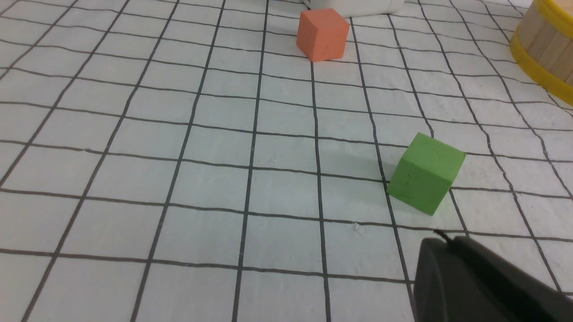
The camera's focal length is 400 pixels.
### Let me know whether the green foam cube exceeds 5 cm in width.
no

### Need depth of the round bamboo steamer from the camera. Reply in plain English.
Its depth is about 41.8 cm.

